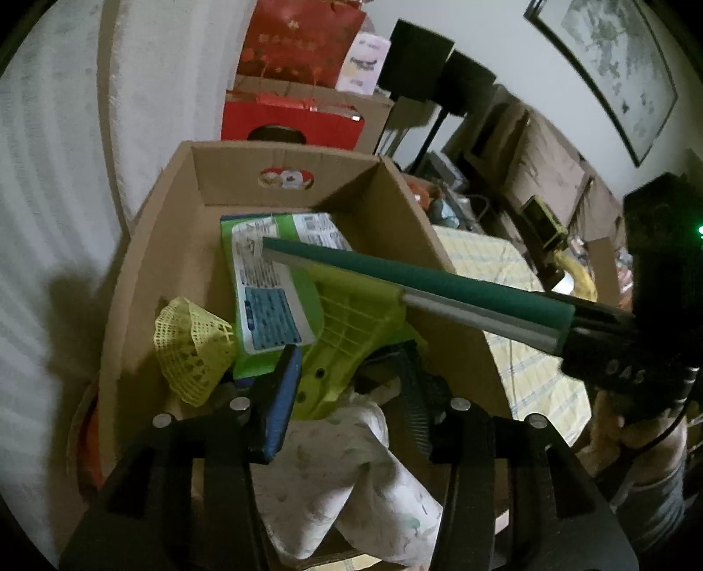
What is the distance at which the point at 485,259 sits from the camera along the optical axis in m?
0.40

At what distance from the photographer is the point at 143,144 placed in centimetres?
14.5

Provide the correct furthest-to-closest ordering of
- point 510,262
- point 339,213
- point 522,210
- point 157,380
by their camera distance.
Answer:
point 522,210
point 510,262
point 339,213
point 157,380

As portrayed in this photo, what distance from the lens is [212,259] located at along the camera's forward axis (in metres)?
0.25

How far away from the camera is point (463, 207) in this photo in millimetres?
787

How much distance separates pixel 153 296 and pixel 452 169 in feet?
3.50

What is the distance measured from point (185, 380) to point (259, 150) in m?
0.22

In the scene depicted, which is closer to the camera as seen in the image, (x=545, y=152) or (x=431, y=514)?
(x=431, y=514)

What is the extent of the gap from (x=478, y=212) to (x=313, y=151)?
78.1 cm

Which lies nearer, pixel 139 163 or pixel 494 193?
pixel 139 163

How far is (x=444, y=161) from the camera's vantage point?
0.98m

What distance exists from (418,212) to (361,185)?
0.312 ft

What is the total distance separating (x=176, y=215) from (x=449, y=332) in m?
0.24

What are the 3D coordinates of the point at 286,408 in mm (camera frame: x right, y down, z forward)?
(-21, 41, 84)

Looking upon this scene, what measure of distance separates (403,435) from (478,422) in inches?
6.19

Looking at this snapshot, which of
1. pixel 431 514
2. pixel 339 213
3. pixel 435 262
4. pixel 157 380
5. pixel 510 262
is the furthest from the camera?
pixel 510 262

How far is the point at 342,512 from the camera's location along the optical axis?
8.7cm

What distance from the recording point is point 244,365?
160mm

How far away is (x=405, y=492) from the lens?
0.247 ft

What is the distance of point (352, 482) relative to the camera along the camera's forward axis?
7.8cm

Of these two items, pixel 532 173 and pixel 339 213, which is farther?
pixel 532 173

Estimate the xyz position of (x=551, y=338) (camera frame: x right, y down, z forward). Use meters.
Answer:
(0.072, 0.018, 0.075)

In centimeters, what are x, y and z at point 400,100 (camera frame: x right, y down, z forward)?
(18.4, -68.6, 79.4)
